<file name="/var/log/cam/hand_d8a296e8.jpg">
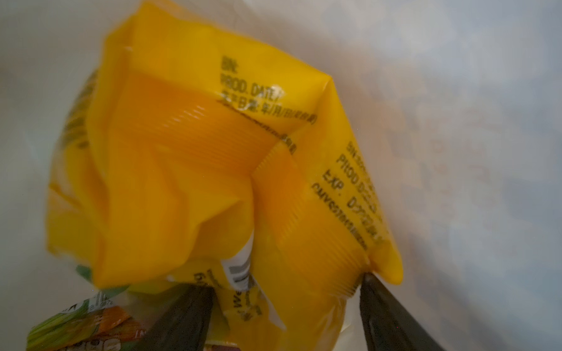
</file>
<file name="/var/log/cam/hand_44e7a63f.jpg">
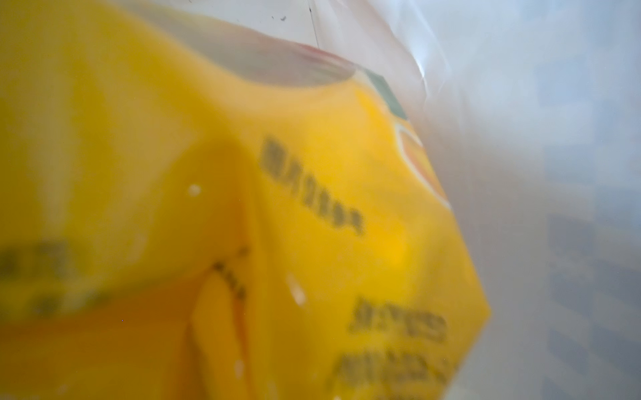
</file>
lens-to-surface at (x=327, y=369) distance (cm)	4.7
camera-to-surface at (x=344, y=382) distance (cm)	5.9
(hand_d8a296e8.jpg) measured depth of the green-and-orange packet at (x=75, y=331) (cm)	12.4
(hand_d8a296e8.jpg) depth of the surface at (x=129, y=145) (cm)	5.4
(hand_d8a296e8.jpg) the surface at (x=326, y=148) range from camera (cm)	6.9
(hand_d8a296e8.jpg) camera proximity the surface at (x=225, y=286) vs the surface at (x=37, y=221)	surface at (x=225, y=286)
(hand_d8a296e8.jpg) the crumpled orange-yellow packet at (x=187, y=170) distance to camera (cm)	5.9
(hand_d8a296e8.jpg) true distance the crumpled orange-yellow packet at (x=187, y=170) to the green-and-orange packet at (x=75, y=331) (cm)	13.9
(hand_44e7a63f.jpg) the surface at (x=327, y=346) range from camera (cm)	4.8
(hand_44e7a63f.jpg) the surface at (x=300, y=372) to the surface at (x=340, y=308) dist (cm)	2.3
